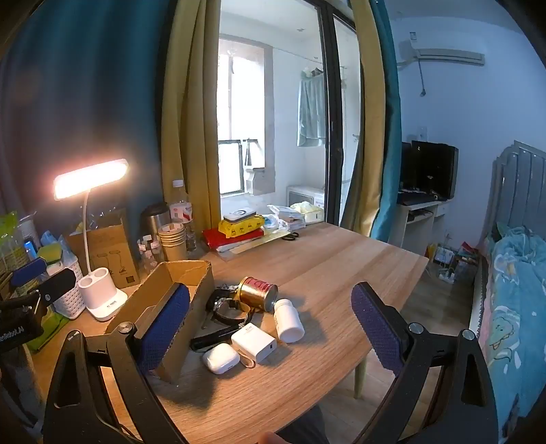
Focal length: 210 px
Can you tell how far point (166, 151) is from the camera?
approximately 514 millimeters
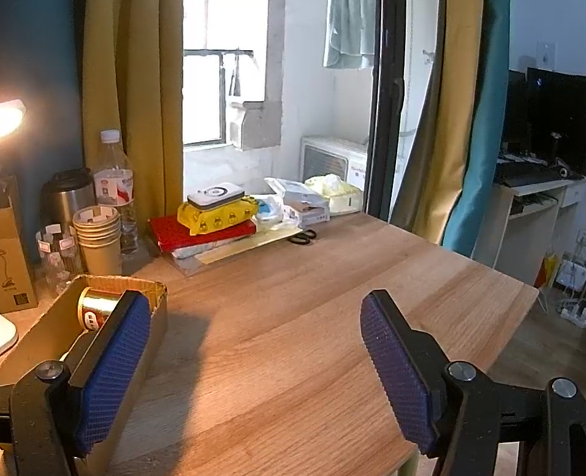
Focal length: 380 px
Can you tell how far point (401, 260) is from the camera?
approximately 657 millimeters
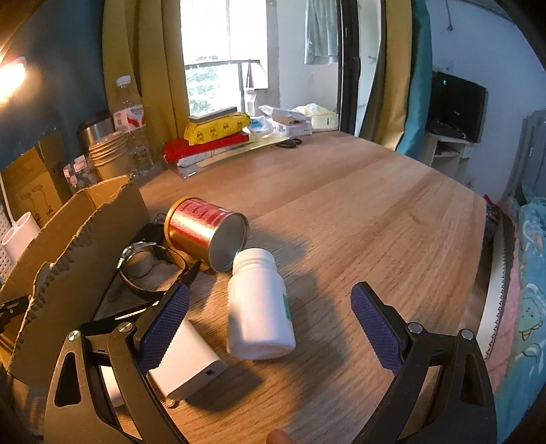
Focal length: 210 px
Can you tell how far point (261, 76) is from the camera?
approximately 1857 millimeters
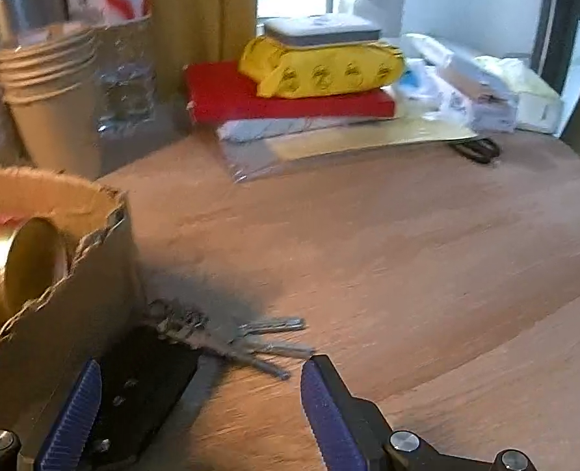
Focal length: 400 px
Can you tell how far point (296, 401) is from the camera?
approximately 163 millimeters
